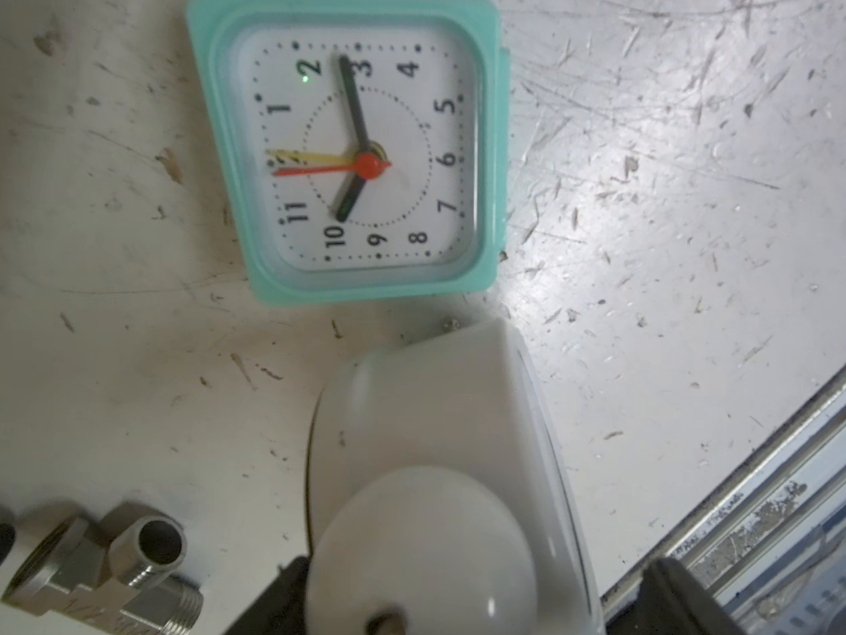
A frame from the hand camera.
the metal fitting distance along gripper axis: 32 millimeters.
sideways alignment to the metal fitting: Left by 120 millimeters.
